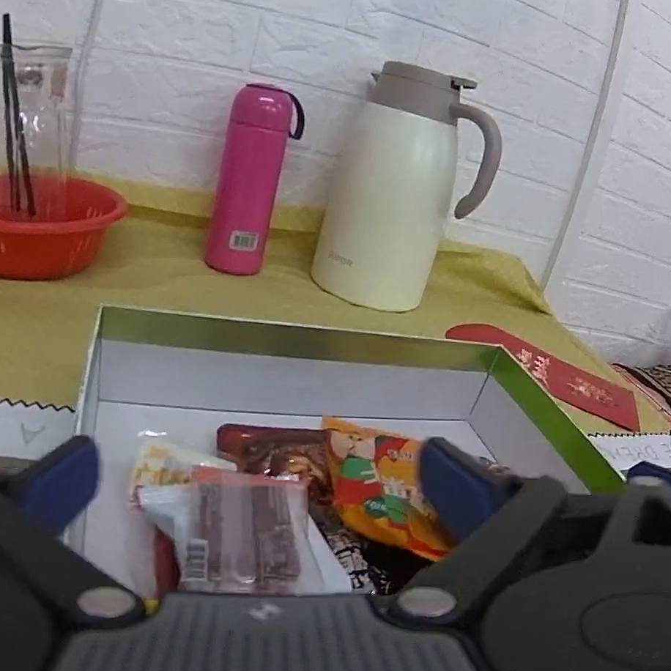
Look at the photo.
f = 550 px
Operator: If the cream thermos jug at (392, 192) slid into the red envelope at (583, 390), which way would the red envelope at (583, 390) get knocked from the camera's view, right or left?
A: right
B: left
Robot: A
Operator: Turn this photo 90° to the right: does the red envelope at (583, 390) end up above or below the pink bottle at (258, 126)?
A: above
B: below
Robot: B
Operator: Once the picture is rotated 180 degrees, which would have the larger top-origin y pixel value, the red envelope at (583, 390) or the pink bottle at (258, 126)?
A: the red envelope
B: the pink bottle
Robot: B
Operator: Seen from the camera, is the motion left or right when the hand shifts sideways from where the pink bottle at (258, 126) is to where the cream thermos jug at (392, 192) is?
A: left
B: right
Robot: B
